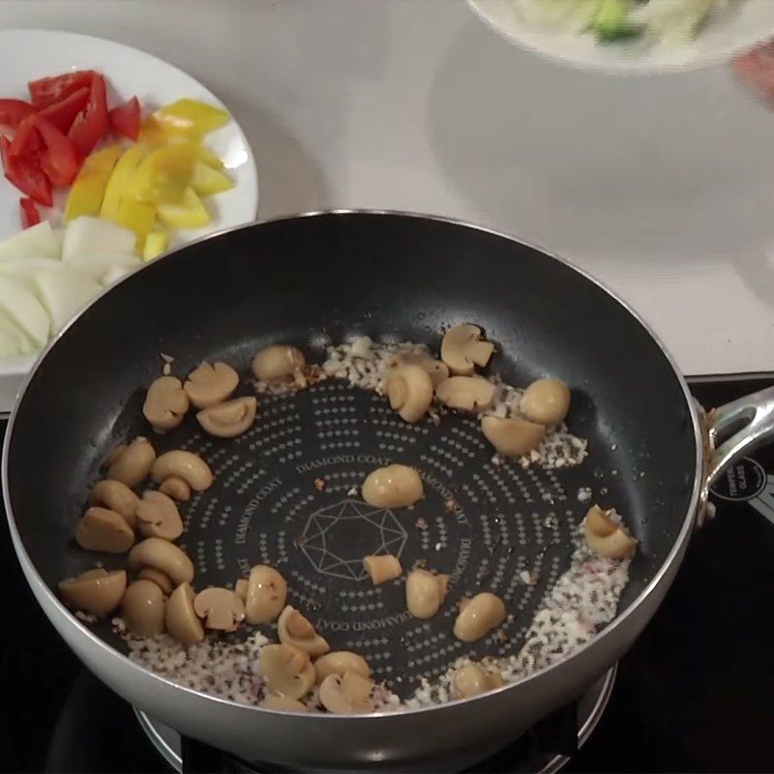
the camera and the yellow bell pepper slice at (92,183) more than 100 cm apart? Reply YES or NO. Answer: NO
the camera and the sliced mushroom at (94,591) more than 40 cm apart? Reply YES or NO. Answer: YES
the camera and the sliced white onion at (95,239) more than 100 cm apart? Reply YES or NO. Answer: NO
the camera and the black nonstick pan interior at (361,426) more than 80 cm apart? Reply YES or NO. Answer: NO
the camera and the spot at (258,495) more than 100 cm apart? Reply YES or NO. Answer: NO
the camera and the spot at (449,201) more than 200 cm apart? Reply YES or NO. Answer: NO
